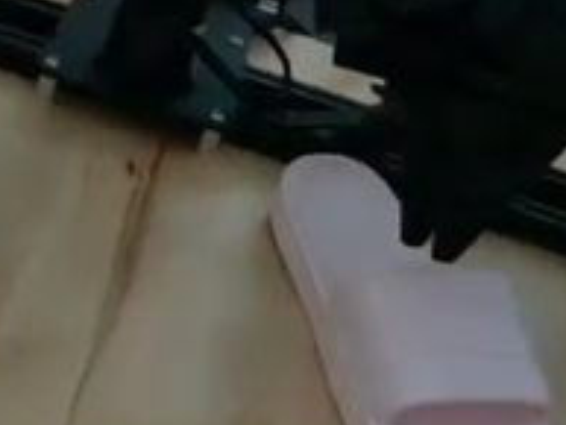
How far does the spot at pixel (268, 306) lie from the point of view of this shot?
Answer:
0.517 meters
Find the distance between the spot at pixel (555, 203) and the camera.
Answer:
0.684 meters
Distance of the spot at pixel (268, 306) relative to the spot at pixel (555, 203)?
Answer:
0.257 meters
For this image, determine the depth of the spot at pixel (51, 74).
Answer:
0.587 meters
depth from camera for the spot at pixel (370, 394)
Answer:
0.444 meters
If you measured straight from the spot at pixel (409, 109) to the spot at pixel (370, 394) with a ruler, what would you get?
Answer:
0.128 meters
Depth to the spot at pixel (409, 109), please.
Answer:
0.438 meters
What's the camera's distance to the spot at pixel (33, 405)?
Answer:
0.403 meters
